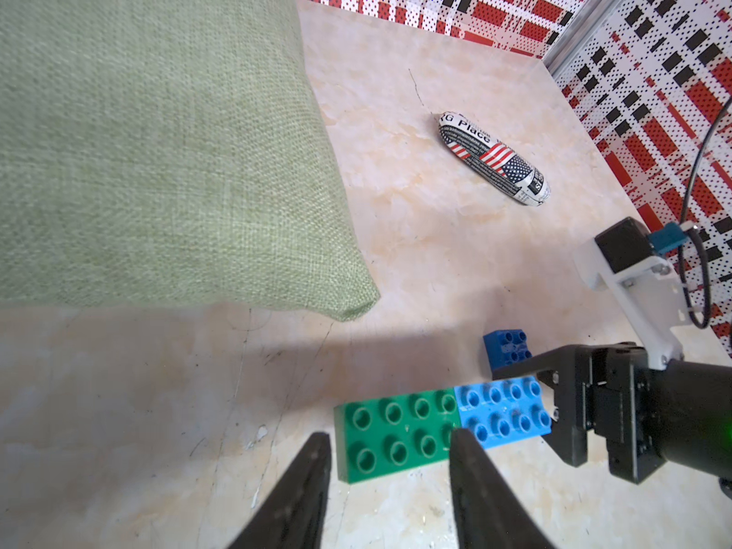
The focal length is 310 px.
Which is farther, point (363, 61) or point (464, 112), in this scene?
point (464, 112)

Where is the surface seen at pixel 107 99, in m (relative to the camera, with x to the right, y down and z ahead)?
(-0.087, -0.055, 0.110)

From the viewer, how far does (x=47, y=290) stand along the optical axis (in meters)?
0.125

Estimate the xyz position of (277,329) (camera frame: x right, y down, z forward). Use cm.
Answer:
(-6.2, 3.7, 22.7)

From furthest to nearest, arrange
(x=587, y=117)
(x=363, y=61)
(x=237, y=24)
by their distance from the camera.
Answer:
(x=587, y=117) > (x=363, y=61) > (x=237, y=24)

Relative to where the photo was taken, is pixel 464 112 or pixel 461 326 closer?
pixel 461 326

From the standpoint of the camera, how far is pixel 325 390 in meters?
0.221

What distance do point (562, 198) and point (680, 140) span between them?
267 millimetres

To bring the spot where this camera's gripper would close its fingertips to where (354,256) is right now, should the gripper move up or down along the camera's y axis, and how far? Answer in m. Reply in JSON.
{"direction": "up", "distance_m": 0.058}

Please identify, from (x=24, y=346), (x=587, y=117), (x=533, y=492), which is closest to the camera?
(x=24, y=346)

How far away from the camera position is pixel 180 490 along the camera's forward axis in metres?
0.178

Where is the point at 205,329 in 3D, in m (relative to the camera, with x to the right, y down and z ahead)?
(-0.105, 0.034, 0.213)

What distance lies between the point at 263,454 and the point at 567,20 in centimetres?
79.3

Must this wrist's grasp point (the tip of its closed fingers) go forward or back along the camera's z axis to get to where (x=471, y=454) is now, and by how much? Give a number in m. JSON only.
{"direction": "back", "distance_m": 0.017}

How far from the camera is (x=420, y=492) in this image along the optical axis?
21.3 centimetres

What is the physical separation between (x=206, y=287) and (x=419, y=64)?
43.1 centimetres

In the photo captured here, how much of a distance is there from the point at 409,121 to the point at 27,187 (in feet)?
1.123

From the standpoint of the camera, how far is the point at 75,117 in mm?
106

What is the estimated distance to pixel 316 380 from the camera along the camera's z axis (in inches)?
8.73

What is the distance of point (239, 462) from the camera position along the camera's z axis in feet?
0.625

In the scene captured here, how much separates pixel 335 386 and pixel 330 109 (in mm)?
266

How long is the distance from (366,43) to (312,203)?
14.41 inches

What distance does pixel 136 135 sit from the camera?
0.370ft

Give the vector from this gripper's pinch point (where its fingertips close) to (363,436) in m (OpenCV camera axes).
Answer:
(-0.008, 0.020, 0.046)

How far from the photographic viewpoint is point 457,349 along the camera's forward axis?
267mm

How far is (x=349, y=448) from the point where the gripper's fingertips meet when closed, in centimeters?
5.0
